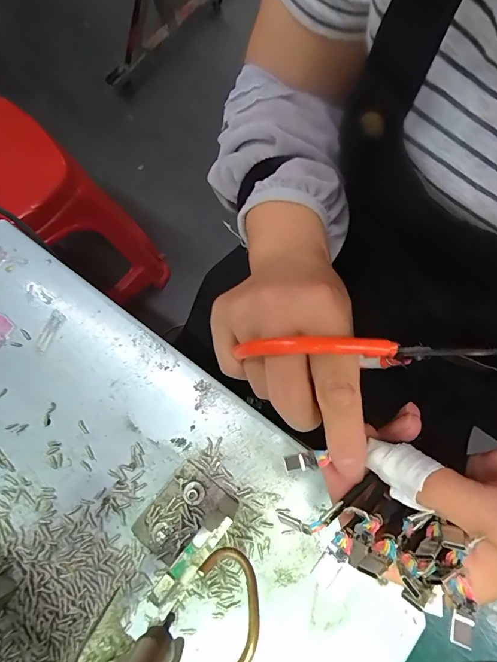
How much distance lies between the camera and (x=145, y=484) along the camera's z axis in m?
0.21

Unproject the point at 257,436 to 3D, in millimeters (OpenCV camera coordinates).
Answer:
(6, 63, 216)

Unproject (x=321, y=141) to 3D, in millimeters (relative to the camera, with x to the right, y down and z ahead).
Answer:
(53, -137, 265)

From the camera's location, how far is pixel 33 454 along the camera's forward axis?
0.22 m

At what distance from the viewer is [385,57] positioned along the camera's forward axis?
171 mm

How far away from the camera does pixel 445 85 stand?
0.619 feet

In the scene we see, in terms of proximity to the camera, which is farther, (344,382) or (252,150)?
(252,150)

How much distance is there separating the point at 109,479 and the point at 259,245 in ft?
0.56

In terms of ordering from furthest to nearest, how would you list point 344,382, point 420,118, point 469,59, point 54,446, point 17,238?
1. point 17,238
2. point 54,446
3. point 420,118
4. point 469,59
5. point 344,382

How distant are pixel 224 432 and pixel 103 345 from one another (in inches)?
3.75

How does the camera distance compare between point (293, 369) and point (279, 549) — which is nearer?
point (293, 369)

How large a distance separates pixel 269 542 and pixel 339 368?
11.8cm

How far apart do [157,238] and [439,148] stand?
3.082 ft

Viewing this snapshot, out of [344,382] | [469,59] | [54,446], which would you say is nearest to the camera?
[344,382]

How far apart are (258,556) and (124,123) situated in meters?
1.35

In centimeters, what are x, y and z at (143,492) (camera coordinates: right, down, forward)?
(-6.2, 9.5, 21.2)

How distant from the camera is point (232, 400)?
0.726ft

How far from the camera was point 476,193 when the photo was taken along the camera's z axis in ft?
0.64

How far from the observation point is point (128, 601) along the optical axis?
0.648 feet

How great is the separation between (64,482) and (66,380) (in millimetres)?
61

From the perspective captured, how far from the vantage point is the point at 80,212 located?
2.260ft

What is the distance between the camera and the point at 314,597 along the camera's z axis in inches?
7.60
